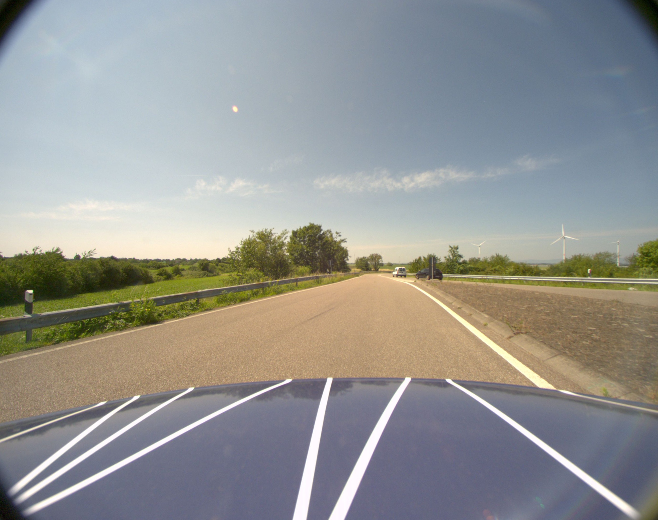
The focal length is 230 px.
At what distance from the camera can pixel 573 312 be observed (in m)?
6.30

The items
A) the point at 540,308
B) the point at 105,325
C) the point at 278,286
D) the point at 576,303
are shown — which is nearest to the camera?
the point at 105,325

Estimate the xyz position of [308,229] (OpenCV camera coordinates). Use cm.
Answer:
(-321, -480, 3373)

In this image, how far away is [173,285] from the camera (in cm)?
5863

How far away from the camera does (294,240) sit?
32.9m

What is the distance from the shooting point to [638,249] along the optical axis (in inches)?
1995

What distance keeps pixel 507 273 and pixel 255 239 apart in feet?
88.4

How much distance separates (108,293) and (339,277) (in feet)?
160

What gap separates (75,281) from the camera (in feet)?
148

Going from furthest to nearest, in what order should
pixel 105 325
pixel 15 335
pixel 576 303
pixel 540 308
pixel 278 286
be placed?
pixel 278 286 > pixel 576 303 > pixel 540 308 > pixel 105 325 > pixel 15 335

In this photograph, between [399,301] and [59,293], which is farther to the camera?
[59,293]

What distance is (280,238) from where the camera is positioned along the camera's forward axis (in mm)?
21202

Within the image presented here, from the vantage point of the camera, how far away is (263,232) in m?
21.3

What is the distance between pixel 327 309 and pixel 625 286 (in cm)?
2102

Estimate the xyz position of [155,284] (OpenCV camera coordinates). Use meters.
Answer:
(-45.75, 5.65, 60.52)

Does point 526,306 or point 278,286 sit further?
point 278,286

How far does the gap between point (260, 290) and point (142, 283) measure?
7186cm

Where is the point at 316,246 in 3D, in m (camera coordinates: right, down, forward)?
(-2.00, -2.38, 33.51)

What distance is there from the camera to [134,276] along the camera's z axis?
61.3 metres

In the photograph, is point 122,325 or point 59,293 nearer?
point 122,325

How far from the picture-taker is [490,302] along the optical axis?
8197mm

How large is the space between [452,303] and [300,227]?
28.5 metres

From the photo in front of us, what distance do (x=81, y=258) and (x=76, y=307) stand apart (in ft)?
78.3
